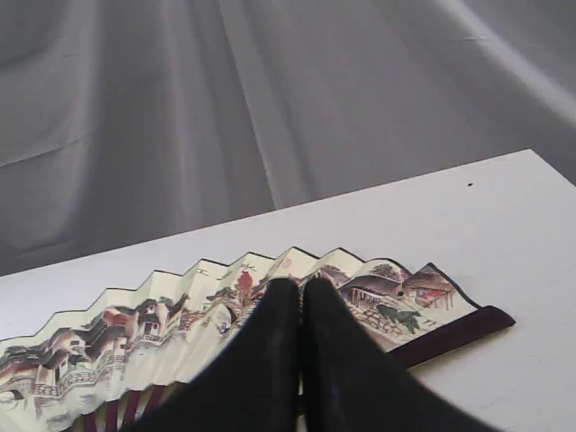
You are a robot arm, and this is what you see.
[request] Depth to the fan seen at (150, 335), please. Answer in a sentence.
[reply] The camera is 0.532 metres from the fan seen at (150, 335).
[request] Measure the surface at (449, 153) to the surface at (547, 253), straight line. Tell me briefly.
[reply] Somewhere around 0.533 metres.
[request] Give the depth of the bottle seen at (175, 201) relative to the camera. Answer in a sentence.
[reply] This image doesn't seem to have a bottle in it.
